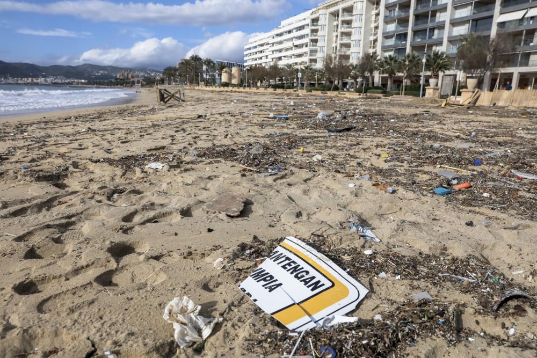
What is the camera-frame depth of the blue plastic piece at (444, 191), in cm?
446.1
